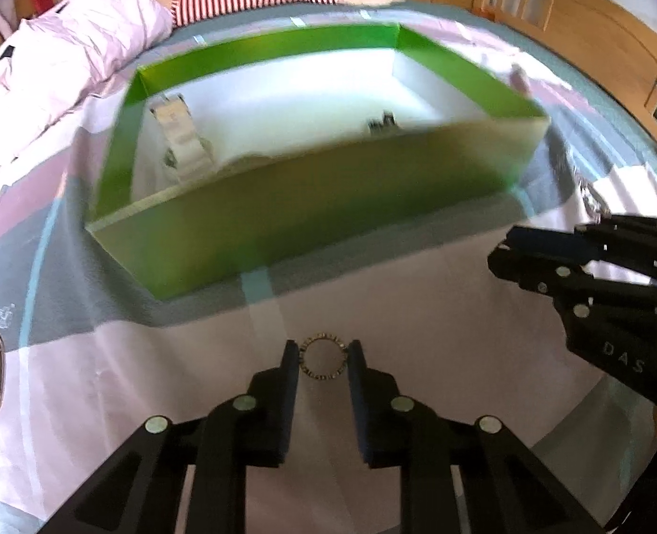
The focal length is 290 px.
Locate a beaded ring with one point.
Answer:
(324, 362)

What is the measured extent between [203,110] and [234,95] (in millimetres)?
34

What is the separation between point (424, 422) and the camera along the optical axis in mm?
68

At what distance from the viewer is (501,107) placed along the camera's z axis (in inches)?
7.04

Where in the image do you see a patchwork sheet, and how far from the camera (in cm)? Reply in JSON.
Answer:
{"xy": [85, 400], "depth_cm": 11.0}

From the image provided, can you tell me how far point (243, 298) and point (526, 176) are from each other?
25.6 centimetres

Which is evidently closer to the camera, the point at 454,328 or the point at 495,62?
the point at 454,328

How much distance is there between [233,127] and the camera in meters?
0.23

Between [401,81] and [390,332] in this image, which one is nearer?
[390,332]

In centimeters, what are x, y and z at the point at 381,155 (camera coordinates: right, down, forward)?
(2.3, -4.9, 12.0)

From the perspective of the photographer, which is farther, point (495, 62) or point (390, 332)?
point (495, 62)

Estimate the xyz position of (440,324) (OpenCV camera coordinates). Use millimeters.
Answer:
(60, 30, 144)

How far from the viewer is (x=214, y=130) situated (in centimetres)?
22.5

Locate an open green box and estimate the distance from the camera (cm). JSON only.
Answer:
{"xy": [303, 220], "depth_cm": 13.8}

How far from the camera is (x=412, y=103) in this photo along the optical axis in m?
0.26

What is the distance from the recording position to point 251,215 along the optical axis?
0.391 ft

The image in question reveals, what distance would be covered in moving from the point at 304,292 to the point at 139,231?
0.286 feet

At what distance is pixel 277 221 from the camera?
0.13 m

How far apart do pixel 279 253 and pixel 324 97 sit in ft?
0.63

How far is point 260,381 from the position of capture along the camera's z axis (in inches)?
3.54

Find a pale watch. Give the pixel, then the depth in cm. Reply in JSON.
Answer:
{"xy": [182, 139], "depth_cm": 14.6}
